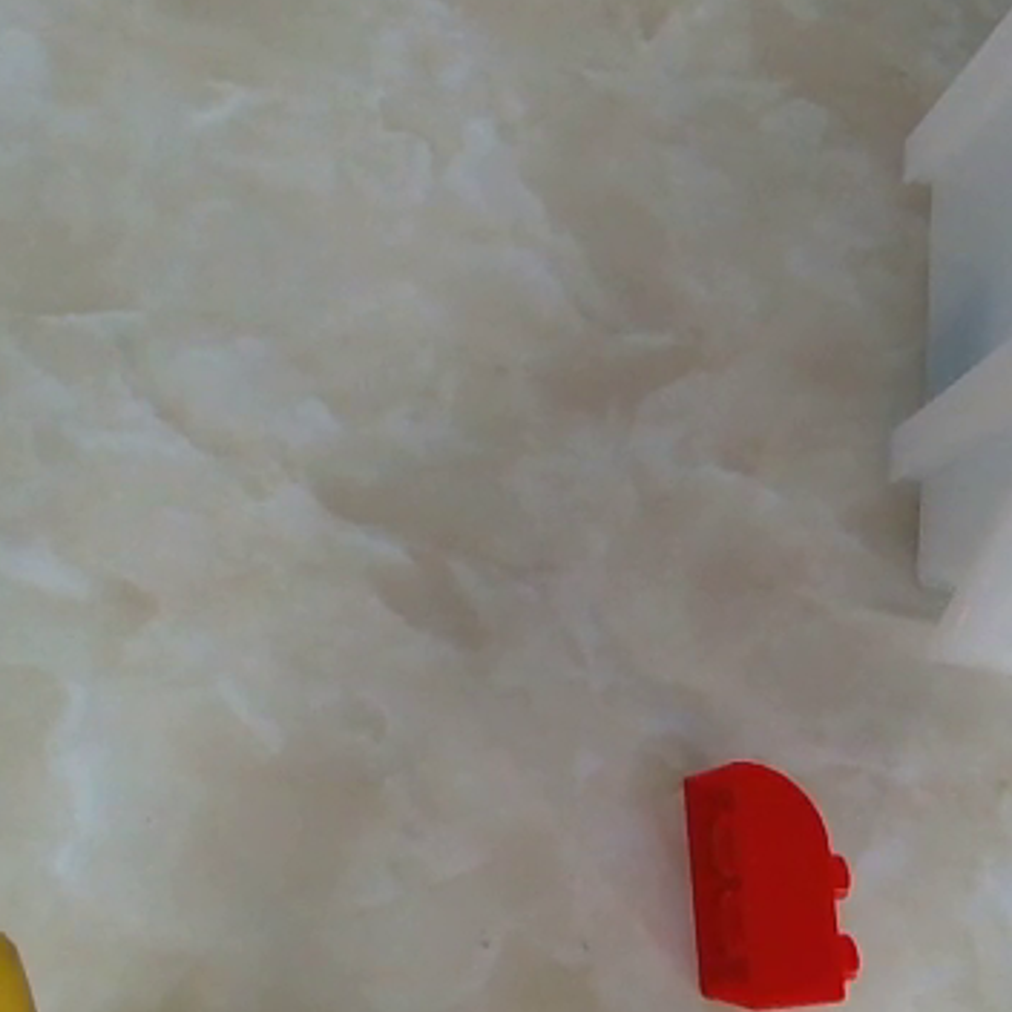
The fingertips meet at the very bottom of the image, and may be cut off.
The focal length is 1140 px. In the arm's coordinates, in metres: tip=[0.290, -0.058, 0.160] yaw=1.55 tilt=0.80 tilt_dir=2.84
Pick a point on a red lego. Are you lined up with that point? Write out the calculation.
Red lego: at (771, 878)
Going straight down, the gripper lands at: (394, 961)
Error right in the picture ≈ 0.069 m
Error up in the picture ≈ 0.016 m
Picture right, in the arm's axes = (cos(yaw), sin(yaw)) = (cos(1.55), sin(1.55)) = (0.021, 1.000)
Picture up, in the arm's axes = (-sin(yaw), cos(yaw)) = (-1.000, 0.021)
Move = error right × picture right + error up × picture up = 0.069 × (0.021, 1.000) + 0.016 × (-1.000, 0.021) = (-0.015, 0.069) m
Goal = tip + move = (0.290, -0.058) + (-0.015, 0.069) = (0.275, 0.011) m
Length of the move = √((-0.015)² + 0.069²) = 0.071 m
Lined up (within 0.02 m)? 0.071 ≥ 0.02, so no
